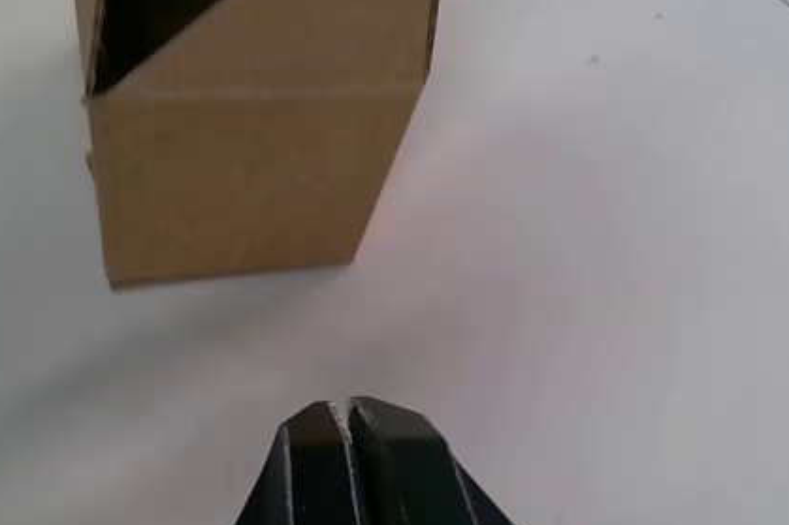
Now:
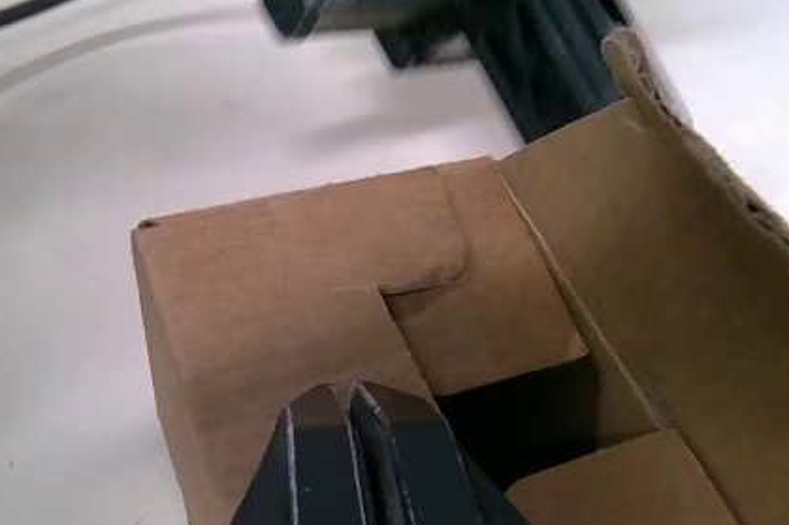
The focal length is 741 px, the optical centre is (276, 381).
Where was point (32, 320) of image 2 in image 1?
out of view
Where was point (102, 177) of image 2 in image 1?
out of view
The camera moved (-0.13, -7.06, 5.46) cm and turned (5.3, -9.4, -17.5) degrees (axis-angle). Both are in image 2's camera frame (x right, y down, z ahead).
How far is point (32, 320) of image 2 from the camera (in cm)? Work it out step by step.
Match in image 1: out of view, so can't triangulate
Depth by eye: about 17.4 cm
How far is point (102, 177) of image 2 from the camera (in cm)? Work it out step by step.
Match in image 1: out of view, so can't triangulate
Depth by eye: about 19.5 cm
